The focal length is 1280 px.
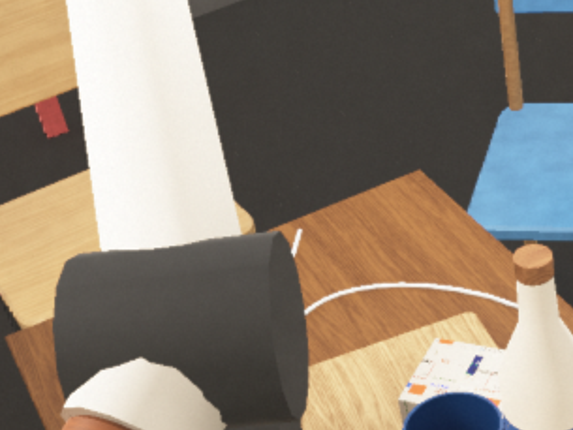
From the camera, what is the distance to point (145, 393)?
669 mm

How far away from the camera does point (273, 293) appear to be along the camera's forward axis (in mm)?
682

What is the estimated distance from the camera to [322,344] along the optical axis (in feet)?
4.57

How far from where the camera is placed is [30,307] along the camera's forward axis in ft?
7.30

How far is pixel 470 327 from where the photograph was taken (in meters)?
1.36

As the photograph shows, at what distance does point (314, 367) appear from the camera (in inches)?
53.66

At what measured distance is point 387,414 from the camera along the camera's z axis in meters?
1.28

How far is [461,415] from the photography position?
3.751 feet

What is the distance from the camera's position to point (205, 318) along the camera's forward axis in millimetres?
673
